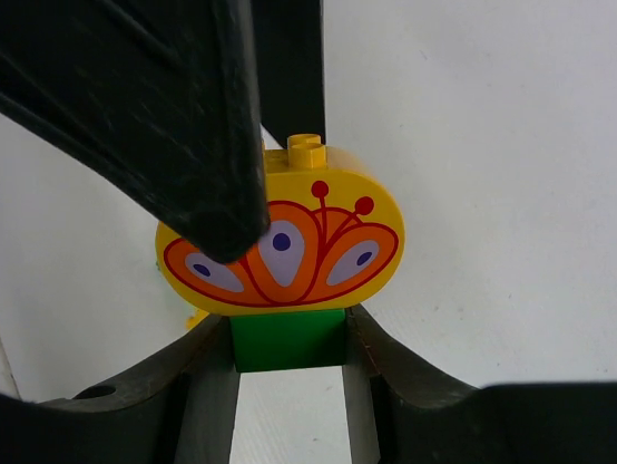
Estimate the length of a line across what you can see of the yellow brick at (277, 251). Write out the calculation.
Real span ≈ 5.7 cm
Edges: (198, 307), (376, 182)
Span in pixels = √((376 − 198)² + (307 − 182)²) = 218 px
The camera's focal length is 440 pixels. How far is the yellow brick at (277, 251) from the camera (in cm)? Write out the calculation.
Distance from the camera = focal length × real span / span in pixels = 440 × 5.7 / 218 = 11.5 cm
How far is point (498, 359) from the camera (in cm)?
34.4
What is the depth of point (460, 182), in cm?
38.2
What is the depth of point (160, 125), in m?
0.071
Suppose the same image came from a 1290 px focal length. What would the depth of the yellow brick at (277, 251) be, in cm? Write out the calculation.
Distance from the camera = focal length × real span / span in pixels = 1290 × 5.7 / 218 = 33.7 cm
